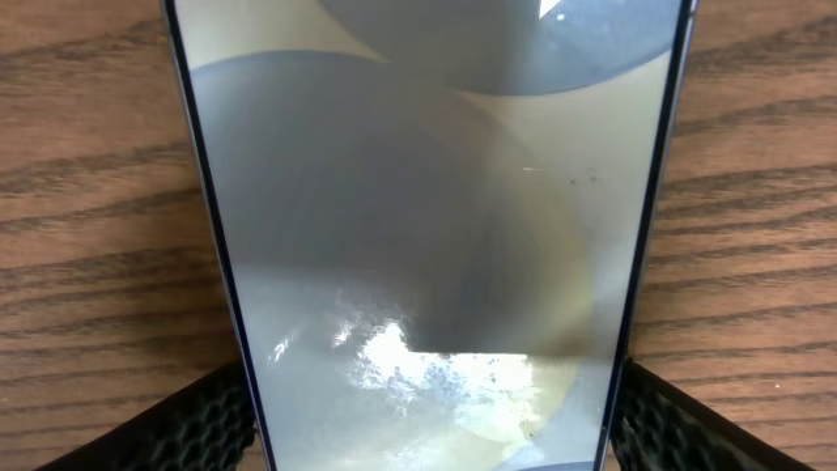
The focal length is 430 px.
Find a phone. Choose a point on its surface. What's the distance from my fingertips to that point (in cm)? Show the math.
Where the fingertips would meet: at (415, 386), depth ≈ 9.5 cm
Phone: at (432, 132), depth ≈ 6.7 cm
Ahead = object depth - fingertip depth = 6.7 - 9.5 = -2.8 cm
Right of the fingertips ≈ 0.3 cm
Down from the fingertips ≈ -5.0 cm
Straight-line distance = sqrt(ahead^2 + right^2 + down^2) = sqrt((-2.8)^2 + 0.3^2 + (-5.0)^2) = 5.7 cm
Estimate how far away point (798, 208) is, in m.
0.08
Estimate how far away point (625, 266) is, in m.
0.08
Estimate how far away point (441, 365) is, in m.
0.08
